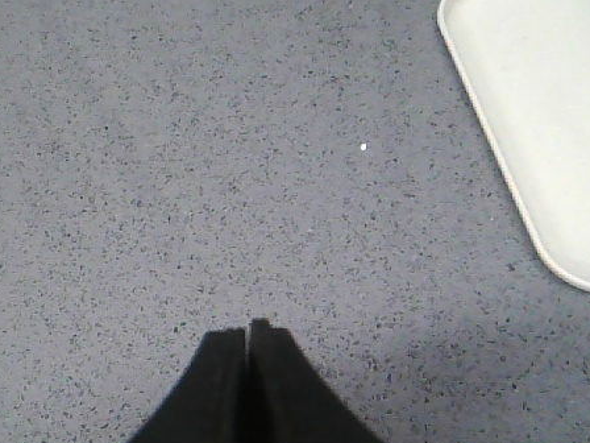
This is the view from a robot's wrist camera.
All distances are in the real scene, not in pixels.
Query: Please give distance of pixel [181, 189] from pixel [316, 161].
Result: Approx. 87 millimetres
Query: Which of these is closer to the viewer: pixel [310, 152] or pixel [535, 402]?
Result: Pixel [535, 402]
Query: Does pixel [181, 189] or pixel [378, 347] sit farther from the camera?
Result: Pixel [181, 189]
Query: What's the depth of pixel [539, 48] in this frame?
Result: Approx. 399 millimetres
